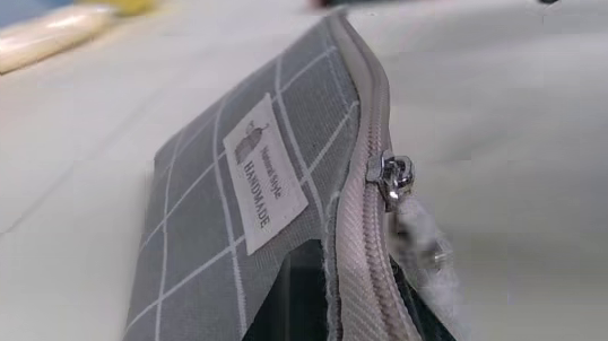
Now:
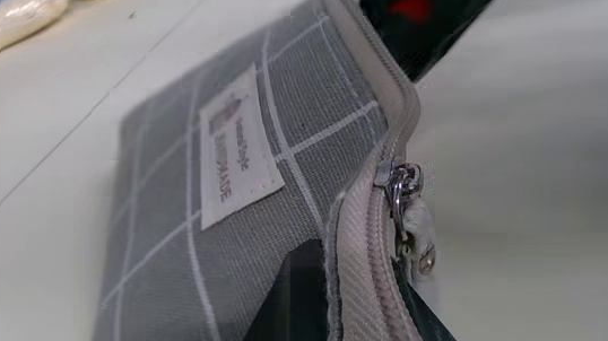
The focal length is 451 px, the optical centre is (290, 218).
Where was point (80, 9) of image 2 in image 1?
[120, 25]
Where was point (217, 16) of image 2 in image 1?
[260, 39]
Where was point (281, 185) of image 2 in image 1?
moved
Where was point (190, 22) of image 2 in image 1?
[233, 43]
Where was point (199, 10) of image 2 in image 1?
[241, 33]
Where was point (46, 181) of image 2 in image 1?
[96, 187]
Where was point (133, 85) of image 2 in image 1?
[180, 99]
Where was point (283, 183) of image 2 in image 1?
moved
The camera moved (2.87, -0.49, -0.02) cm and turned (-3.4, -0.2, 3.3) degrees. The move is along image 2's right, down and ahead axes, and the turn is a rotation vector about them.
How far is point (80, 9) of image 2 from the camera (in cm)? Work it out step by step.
In image 1: (120, 25)
Lens distortion: small
Corrected for the turn = (120, 25) rotated by (3.4, 0.2, -3.3) degrees = (105, 3)
Parallax in x = 105 - 80 = 25 px
Pixels from centre = 105 - 290 = -185 px
Depth = (focal length * move right - pixels from centre * move ahead) / parallax = (451 * 2.87 - (-185) * (-0.02)) / 25 = (1294.37 - 3.7) / 25 = 1290.67 / 25 = 51.6 cm
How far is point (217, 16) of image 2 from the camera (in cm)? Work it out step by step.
In image 1: (260, 39)
Lens distortion: small
Corrected for the turn = (260, 39) rotated by (3.4, 0.2, -3.3) degrees = (250, 9)
Parallax in x = 250 - 217 = 33 px
Pixels from centre = 250 - 290 = -40 px
Depth = (focal length * move right - pixels from centre * move ahead) / parallax = (451 * 2.87 - (-40) * (-0.02)) / 33 = (1294.37 - 0.8) / 33 = 1293.57 / 33 = 39.2 cm
